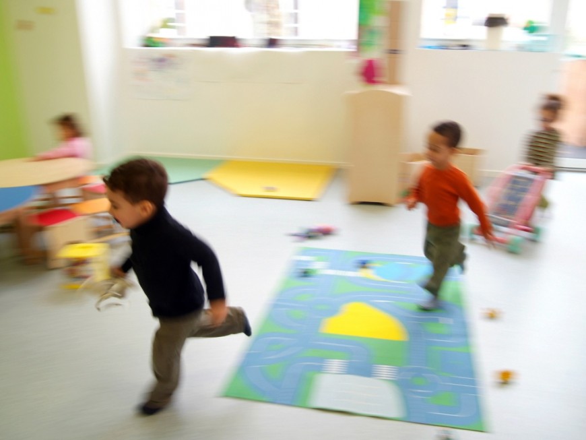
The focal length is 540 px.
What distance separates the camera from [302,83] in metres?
4.64

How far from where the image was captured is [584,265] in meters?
2.98

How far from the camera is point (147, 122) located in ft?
16.6

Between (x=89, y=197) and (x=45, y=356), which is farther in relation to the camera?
(x=89, y=197)

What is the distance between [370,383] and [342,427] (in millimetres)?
252

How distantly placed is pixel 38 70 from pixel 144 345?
3402 millimetres

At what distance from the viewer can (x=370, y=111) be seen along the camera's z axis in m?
3.67

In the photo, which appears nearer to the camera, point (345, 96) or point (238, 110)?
point (345, 96)

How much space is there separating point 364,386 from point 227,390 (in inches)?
20.1

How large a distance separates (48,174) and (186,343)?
1.51 meters

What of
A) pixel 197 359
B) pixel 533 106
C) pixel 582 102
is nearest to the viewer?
pixel 197 359

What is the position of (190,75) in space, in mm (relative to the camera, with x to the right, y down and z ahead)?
(-919, -1290, 4836)

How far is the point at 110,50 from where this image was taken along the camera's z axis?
4.85 meters

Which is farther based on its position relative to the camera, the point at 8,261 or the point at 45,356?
the point at 8,261

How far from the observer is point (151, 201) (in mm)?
1664

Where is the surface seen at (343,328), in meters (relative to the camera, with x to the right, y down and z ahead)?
(0.22, 0.48, 2.37)

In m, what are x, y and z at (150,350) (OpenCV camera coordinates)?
(-0.60, 0.55, 2.27)

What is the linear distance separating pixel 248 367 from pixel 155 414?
39 cm

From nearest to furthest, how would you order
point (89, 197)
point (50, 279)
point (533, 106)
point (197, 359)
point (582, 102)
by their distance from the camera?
point (197, 359) < point (50, 279) < point (89, 197) < point (533, 106) < point (582, 102)

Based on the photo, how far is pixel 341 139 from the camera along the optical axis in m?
4.71

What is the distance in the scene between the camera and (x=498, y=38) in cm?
423

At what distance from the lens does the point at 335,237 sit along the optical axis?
332 centimetres

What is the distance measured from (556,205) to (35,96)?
14.4ft
